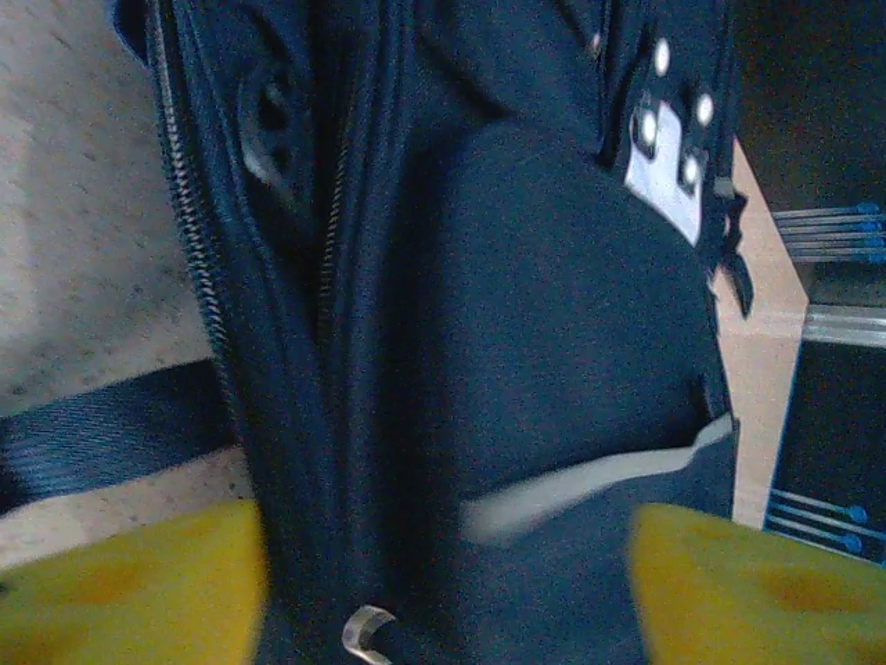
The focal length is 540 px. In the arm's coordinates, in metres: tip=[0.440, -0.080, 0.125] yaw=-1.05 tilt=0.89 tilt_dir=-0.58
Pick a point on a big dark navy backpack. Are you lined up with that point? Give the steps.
Big dark navy backpack: pixel (533, 160)
Where the gripper would land, going straight down: (186, 412)
Error right in the picture ≈ 0.089 m
Error up in the picture ≈ 0.080 m
Picture right, in the arm's axes = (cos(yaw), sin(yaw)) = (cos(-1.05), sin(-1.05)) = (0.498, -0.867)
Picture up, in the arm's axes = (-sin(yaw), cos(yaw)) = (0.867, 0.498)
Move = error right · picture right + error up · picture up = 0.089 · (0.498, -0.867) + 0.080 · (0.867, 0.498) = (0.114, -0.037) m
Target = tip + move = (0.440, -0.080) + (0.114, -0.037) = (0.554, -0.117) m
Distance to move = √(0.114² + (-0.037)²) = 0.120 m
Lined up (within 0.02 m)? 0.120 ≥ 0.02, so no
